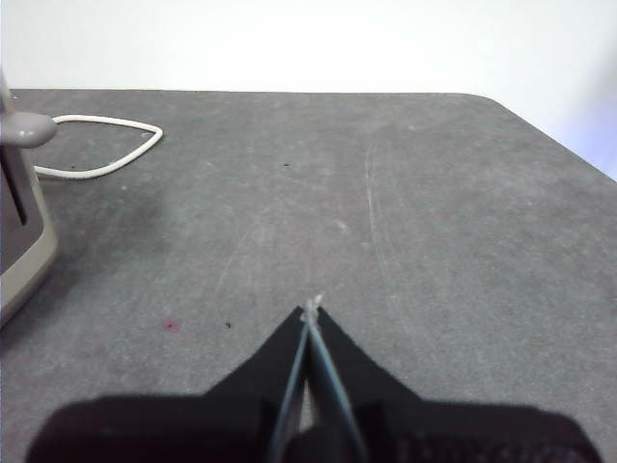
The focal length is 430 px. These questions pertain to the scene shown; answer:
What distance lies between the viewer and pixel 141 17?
0.645 m

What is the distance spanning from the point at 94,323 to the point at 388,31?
61.1cm

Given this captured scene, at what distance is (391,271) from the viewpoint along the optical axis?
345 millimetres

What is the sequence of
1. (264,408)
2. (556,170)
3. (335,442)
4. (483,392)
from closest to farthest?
(264,408), (335,442), (483,392), (556,170)

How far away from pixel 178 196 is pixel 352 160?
20.6 centimetres

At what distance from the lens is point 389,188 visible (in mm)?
463

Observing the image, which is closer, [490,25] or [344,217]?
[344,217]

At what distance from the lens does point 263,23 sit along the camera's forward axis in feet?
2.188

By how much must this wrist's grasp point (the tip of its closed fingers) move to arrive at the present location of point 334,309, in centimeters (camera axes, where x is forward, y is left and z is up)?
(17.3, -1.3, -3.0)

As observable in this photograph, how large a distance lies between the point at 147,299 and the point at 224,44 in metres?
0.502

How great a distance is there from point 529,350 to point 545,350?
10mm

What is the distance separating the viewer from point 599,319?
0.312 meters

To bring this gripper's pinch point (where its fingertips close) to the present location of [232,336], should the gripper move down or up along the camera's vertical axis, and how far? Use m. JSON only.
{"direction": "down", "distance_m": 0.043}

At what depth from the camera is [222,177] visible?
18.40 inches

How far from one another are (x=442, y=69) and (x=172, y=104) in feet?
1.454

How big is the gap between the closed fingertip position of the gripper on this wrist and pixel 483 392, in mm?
171

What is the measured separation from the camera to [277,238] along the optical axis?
0.376 meters

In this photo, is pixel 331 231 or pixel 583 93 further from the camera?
pixel 583 93

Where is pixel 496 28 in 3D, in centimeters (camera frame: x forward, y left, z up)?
(70.0, -29.0, 32.3)

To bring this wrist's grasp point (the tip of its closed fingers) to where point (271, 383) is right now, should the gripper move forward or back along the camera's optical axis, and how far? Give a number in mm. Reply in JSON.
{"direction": "back", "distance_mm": 50}

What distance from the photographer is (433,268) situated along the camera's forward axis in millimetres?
351

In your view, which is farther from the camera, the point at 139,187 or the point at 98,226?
the point at 139,187

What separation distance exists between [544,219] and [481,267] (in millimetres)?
120

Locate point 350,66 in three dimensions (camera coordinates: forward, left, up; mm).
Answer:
(715, -56, 269)

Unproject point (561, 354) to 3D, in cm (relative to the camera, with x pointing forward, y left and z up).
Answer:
(28.3, -15.9, -8.1)

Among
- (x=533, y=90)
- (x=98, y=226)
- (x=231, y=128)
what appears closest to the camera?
(x=98, y=226)

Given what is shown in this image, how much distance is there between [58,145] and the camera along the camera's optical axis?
513 millimetres
